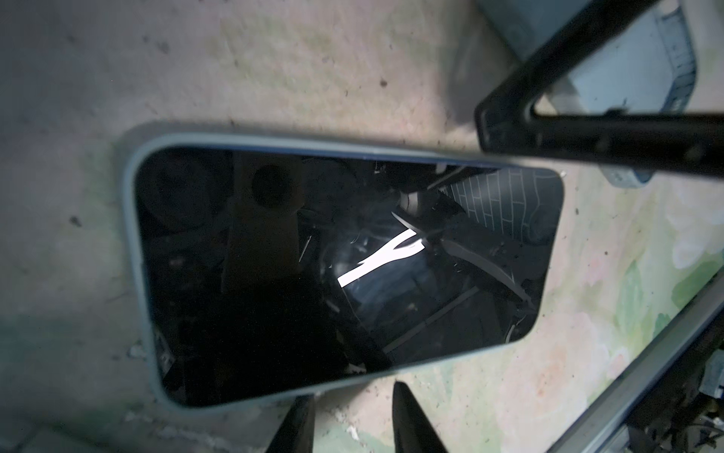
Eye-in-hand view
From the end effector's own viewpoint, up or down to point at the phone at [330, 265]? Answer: up
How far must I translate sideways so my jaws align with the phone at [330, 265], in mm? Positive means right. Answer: -6
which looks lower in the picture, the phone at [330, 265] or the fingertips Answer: the fingertips
